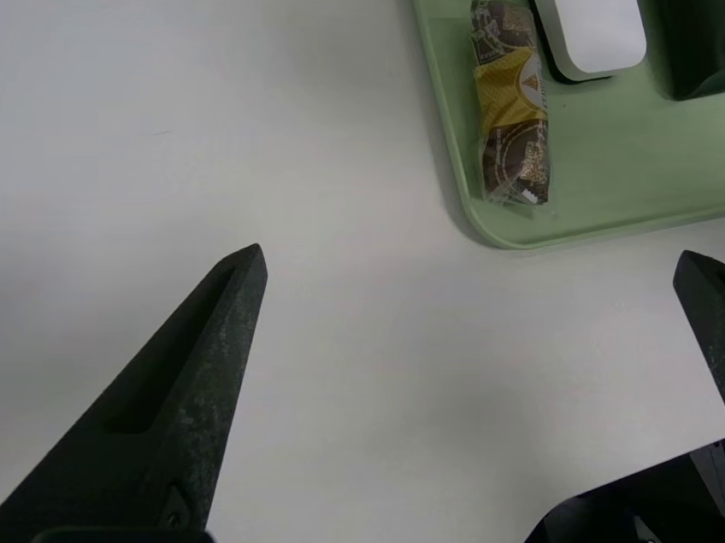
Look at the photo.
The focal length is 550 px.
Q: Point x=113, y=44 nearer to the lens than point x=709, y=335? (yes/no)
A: no
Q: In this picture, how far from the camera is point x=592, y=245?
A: around 12.8 inches
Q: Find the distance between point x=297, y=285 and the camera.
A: around 11.3 inches
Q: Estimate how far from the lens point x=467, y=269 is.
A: around 12.0 inches
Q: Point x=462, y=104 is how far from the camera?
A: around 12.6 inches
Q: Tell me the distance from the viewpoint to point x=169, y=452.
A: around 3.1 inches
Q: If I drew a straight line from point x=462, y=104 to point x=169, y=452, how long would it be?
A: around 11.2 inches
